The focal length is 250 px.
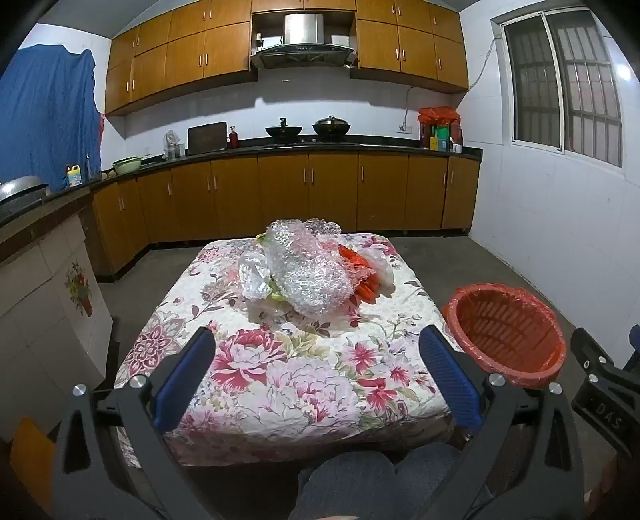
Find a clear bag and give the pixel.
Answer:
(252,276)

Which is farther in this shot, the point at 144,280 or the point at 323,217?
the point at 323,217

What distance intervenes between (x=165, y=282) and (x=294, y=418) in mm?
1585

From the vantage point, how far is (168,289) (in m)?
1.381

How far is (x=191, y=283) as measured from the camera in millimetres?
511

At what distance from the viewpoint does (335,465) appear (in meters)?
0.244

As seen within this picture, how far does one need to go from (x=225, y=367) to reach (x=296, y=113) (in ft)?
7.509

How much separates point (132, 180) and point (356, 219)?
195.4 centimetres

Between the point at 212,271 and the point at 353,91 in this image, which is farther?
the point at 353,91

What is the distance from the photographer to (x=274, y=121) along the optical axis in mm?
2025

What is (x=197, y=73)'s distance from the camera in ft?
4.696

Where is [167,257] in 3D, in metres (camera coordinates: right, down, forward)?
(-1.282, -0.033, 1.805)

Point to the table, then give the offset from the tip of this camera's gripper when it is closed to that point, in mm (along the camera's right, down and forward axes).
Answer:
(280, 400), offset (-47, 137, 136)

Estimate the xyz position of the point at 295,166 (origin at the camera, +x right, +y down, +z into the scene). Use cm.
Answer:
(-17.4, -70.5, 172.5)

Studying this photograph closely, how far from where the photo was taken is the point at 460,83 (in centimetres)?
156.0

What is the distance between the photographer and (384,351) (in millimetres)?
335

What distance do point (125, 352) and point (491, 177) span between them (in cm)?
280.8

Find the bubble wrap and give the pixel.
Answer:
(308,276)

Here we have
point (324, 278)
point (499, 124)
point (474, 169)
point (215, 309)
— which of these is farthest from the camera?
point (474, 169)

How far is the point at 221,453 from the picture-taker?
24.7cm
